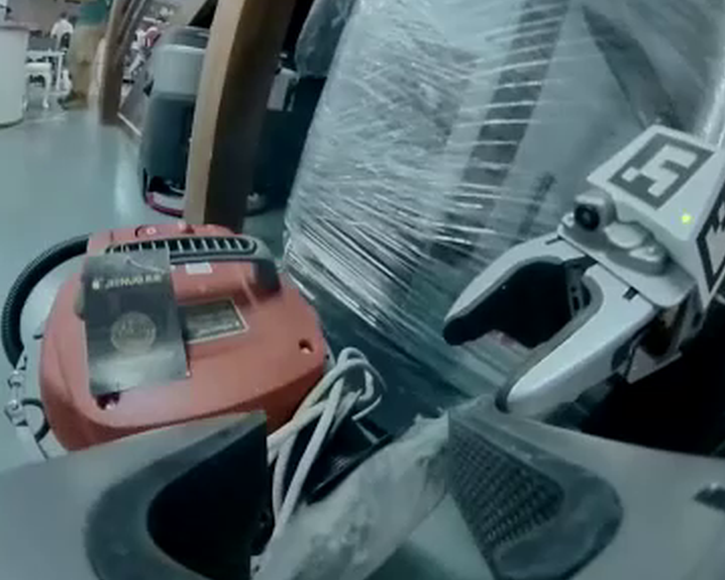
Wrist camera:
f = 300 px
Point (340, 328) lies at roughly 22.7 inches from the camera.
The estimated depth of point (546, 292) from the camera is 7.7 inches.
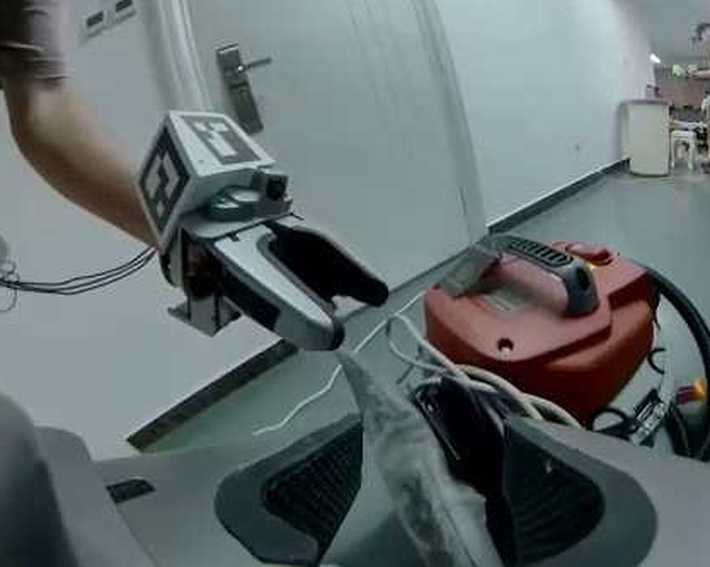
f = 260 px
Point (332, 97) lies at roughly 33.7 inches from the camera.
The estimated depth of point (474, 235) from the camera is 48.3 inches.
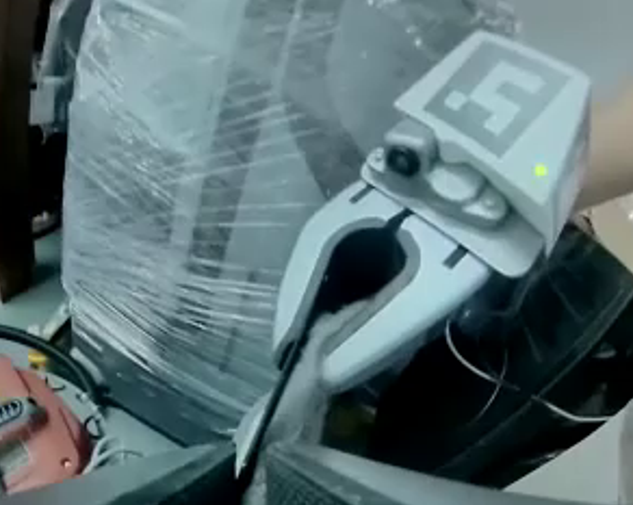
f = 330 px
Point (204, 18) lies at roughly 12.8 inches from the camera.
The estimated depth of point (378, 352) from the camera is 5.6 inches.
